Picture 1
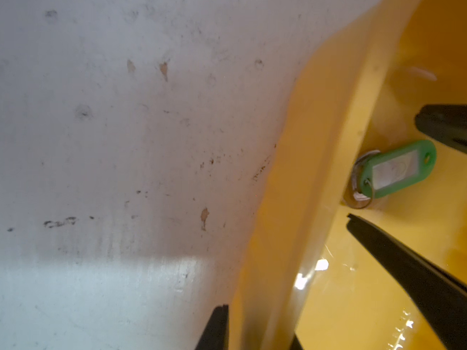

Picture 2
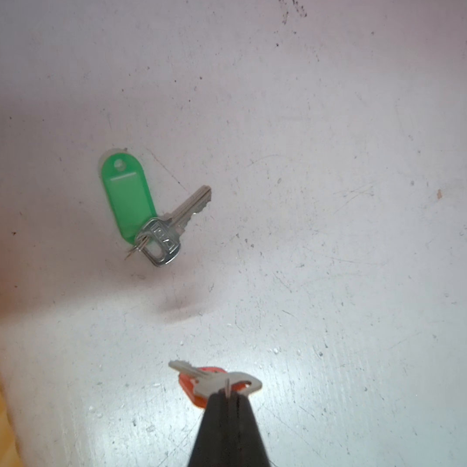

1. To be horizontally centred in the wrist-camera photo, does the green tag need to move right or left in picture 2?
Right
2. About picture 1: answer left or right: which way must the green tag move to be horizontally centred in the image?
Left
